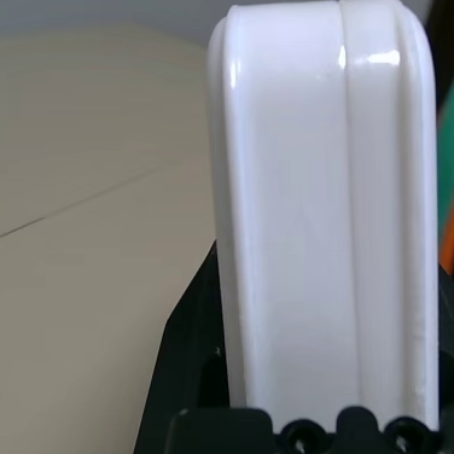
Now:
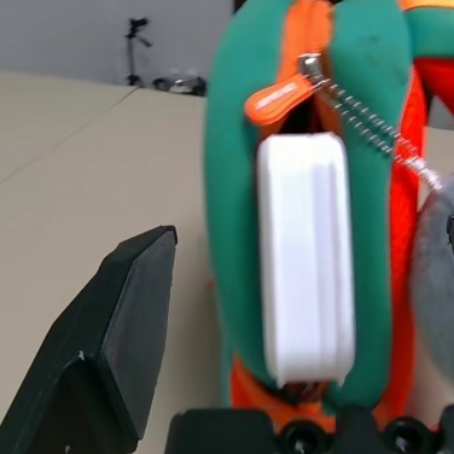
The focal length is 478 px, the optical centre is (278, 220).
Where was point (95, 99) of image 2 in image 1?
hidden
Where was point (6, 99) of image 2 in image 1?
hidden
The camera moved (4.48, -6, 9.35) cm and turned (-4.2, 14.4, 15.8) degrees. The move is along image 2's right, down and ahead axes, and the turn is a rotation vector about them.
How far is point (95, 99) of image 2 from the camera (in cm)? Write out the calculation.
Same point in image 1: hidden, so can't triangulate
Depth ~ 70.8 cm
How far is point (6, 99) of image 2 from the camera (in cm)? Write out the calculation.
Same point in image 1: hidden, so can't triangulate
Depth ~ 67.1 cm
